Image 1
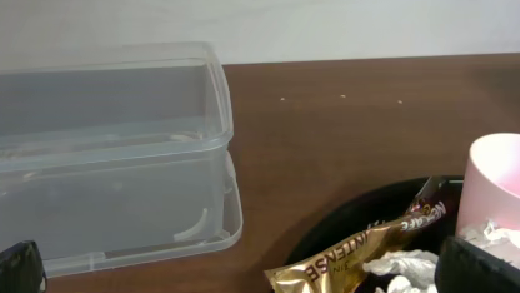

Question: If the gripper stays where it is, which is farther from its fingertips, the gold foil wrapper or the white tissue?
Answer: the white tissue

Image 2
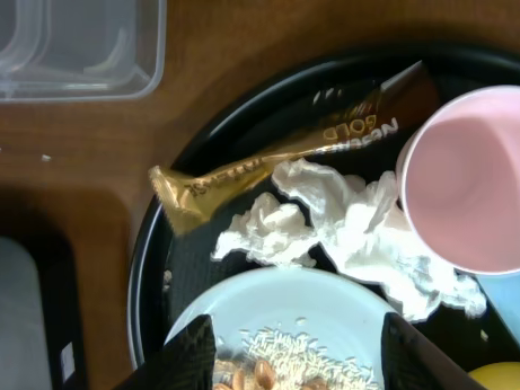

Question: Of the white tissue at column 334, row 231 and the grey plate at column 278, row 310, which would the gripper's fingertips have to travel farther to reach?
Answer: the grey plate

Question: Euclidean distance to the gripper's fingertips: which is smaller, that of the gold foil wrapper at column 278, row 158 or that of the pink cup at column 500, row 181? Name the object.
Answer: the gold foil wrapper

